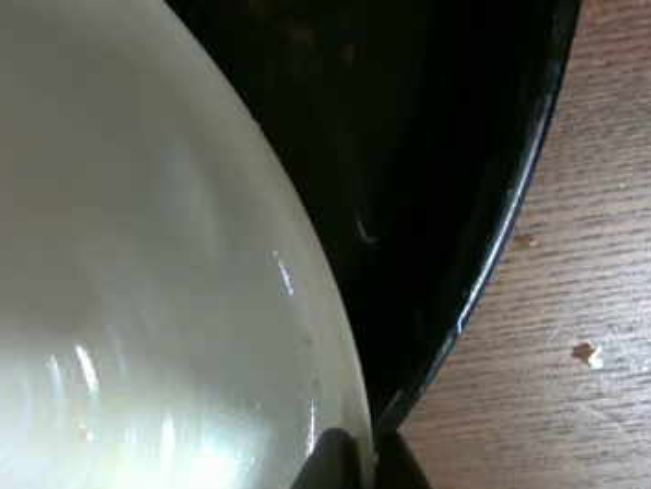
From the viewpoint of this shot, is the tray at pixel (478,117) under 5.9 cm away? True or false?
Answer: false
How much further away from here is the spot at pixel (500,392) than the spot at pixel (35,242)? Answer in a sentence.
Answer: My estimate is 2.4 cm.
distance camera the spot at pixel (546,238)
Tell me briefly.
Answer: Roughly 12.4 cm from the viewpoint.
